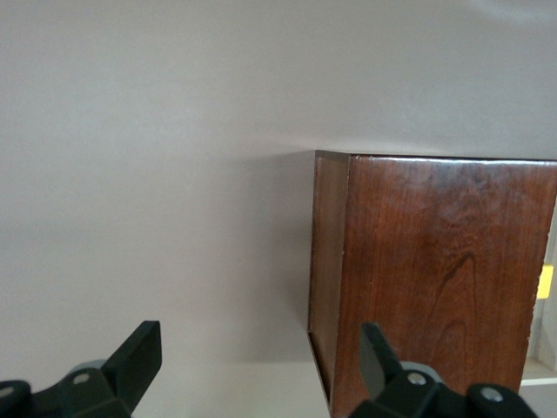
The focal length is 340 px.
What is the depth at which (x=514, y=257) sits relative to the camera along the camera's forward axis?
41.5 cm

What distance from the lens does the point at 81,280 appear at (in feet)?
1.944

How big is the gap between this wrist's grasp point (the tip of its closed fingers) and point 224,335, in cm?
51.0

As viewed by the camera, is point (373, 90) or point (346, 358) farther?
point (373, 90)

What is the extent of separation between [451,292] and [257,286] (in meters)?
0.329

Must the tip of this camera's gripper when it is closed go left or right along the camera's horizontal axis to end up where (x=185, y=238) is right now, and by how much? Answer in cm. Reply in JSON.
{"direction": "left", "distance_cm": 15.7}

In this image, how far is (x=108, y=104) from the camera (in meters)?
0.539

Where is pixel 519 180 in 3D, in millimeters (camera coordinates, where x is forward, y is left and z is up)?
(396, -282, 38)

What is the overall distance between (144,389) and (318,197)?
44.5 cm

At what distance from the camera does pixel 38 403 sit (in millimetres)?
100

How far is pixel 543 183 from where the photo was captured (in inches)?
15.68

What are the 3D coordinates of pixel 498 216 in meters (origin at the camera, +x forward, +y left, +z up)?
(0.403, -0.261, -0.004)

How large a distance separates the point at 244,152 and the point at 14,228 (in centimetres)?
41.0

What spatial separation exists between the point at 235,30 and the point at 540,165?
46.5 centimetres

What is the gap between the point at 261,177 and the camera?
1.908ft

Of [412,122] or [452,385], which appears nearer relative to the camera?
[452,385]

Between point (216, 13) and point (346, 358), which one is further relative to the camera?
point (216, 13)

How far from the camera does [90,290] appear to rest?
0.598 m

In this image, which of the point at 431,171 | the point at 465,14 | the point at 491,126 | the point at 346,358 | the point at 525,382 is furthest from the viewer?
the point at 491,126

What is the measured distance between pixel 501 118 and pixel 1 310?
0.950 metres

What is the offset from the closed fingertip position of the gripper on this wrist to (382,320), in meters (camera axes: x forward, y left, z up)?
(0.254, -0.136, -0.072)

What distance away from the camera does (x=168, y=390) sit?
25.55 inches

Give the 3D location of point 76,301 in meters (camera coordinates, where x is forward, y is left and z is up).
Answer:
(0.599, 0.368, -0.159)

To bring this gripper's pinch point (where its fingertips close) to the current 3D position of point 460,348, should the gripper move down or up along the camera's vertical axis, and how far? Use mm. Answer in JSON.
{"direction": "down", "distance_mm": 115}

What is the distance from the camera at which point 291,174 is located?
0.585 meters

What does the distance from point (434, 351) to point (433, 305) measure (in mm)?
65

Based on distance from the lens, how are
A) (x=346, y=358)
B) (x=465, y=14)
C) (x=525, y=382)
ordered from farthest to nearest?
(x=465, y=14) > (x=525, y=382) > (x=346, y=358)
